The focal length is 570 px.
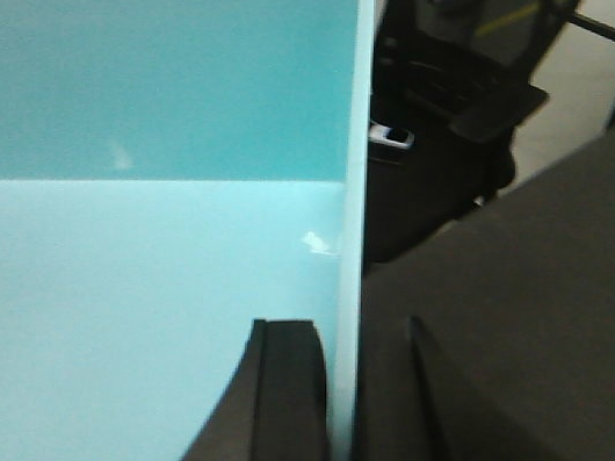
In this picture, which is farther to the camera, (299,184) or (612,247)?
(612,247)

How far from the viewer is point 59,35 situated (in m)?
0.206

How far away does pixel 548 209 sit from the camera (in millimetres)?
649

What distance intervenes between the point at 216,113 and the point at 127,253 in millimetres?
69

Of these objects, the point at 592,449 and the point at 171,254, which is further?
the point at 592,449

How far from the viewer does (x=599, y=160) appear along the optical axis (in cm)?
71.0

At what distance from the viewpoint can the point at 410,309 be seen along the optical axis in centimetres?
55.3

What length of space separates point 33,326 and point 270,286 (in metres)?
0.089

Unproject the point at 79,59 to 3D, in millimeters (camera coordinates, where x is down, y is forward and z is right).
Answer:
(-62, 213, -83)

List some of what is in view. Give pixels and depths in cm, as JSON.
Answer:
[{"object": "bin", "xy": [137, 243], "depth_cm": 24.3}]

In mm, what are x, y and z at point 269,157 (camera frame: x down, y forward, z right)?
(-31, 245, -16)

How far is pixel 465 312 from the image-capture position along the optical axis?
21.63 inches

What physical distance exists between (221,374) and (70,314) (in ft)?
0.214

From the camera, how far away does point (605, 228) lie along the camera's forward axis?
0.625 metres

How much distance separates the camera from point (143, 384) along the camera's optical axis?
209 mm

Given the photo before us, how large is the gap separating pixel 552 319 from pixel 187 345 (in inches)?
16.72

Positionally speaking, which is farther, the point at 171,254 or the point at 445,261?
the point at 445,261

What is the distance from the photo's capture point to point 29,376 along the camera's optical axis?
0.213 meters
